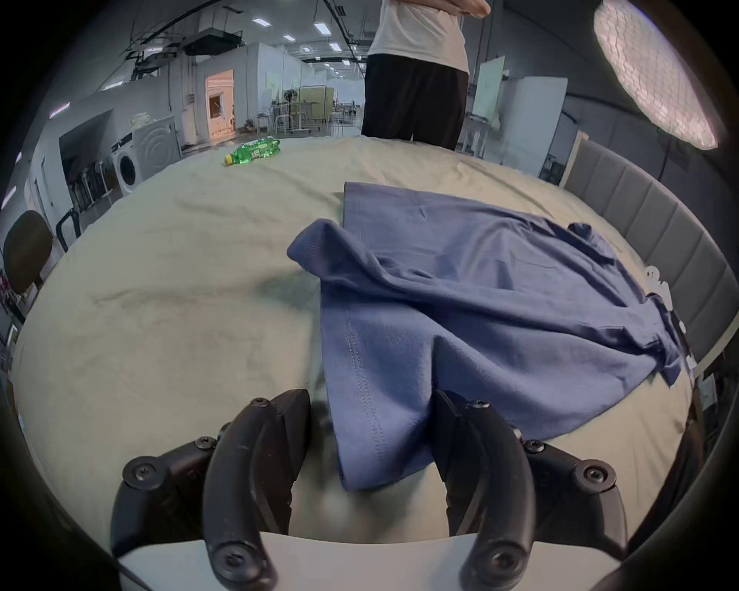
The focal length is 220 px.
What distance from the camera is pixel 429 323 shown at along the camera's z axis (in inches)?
5.64

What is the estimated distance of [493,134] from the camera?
9.097 ft

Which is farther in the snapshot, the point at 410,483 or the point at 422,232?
the point at 422,232

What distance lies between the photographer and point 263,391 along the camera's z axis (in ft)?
0.336

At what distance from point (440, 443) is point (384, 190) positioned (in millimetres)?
279

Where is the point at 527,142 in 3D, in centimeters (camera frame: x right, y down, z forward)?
(212.0, -207.7, 196.0)

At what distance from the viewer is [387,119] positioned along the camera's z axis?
649 mm

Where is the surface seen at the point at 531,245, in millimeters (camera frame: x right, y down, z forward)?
(239, -75, 263)

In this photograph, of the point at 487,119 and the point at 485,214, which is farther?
the point at 487,119

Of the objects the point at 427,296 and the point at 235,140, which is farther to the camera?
the point at 235,140

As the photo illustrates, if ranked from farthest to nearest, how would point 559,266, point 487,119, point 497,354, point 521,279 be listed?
point 487,119
point 559,266
point 521,279
point 497,354

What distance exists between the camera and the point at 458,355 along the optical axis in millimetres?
128

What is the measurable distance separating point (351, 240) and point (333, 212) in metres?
0.096

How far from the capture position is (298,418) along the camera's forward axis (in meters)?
0.100

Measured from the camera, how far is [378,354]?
132mm

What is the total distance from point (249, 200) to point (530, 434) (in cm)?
38.9

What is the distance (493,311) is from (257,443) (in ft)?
0.569

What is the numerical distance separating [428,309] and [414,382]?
0.062m

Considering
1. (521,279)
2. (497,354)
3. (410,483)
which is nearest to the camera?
(410,483)

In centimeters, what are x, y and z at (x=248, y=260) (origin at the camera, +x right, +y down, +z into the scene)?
(-10.5, -3.1, 17.0)

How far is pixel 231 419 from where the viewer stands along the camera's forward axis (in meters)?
0.089

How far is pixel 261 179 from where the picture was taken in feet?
1.032

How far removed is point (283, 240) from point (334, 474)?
187 mm
